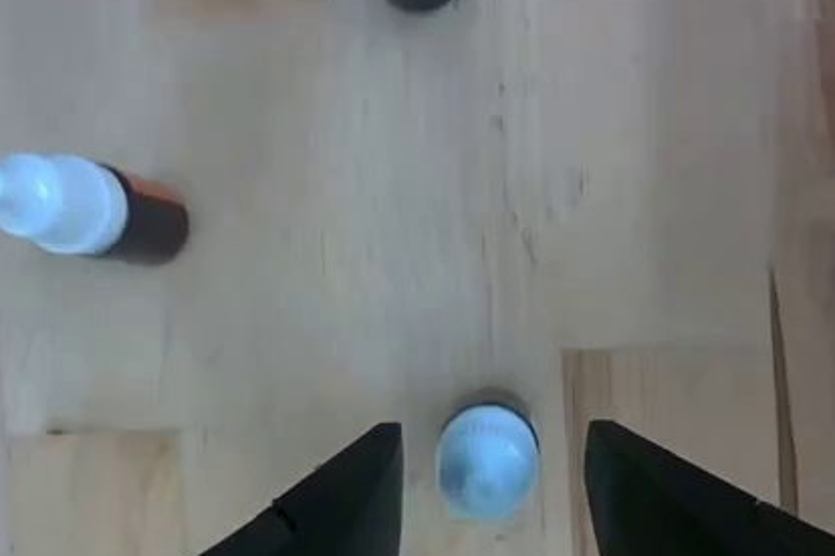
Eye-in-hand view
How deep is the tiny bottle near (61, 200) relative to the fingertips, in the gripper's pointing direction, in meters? 0.019 meters
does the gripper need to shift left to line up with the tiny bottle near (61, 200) yes
